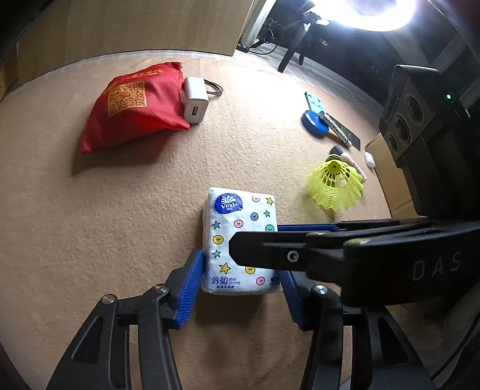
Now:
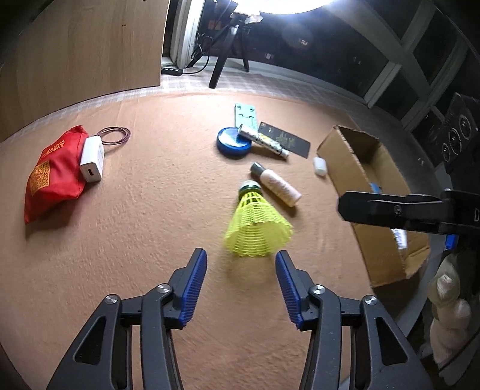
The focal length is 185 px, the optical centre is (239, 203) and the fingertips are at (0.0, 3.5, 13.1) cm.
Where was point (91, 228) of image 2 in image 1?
[195, 169]
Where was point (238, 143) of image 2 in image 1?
[320, 125]
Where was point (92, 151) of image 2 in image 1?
[200, 89]
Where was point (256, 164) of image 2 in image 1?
[337, 147]
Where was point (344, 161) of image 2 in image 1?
[387, 161]
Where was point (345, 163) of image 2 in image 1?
[387, 163]
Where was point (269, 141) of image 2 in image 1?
[340, 131]
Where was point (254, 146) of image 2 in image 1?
[330, 131]
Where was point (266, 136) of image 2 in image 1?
[337, 126]
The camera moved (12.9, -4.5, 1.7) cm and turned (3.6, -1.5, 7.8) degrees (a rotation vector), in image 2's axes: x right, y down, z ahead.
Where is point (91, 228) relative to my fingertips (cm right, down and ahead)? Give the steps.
In image 1: (195, 169)
Lens distortion: too large to triangulate
Estimated depth ≈ 16.3 cm
Right of the camera ≈ -17.1 cm
Down from the camera ≈ 2.9 cm
Offset = (right, down, depth) − fingertips = (-17.1, 2.9, 16.3) − (0.0, 3.5, 13.1) = (-17.1, -0.6, 3.2) cm
Between the fingers? no
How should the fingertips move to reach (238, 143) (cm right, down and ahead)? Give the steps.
In image 1: (320, 125)
Lens distortion: too large to triangulate
Estimated depth ≈ 26.1 cm
Right of the camera ≈ -0.1 cm
Down from the camera ≈ -8.8 cm
Offset = (right, down, depth) − fingertips = (-0.1, -8.8, 26.1) − (0.0, 3.5, 13.1) = (-0.1, -12.3, 13.0) cm
Between the fingers? no
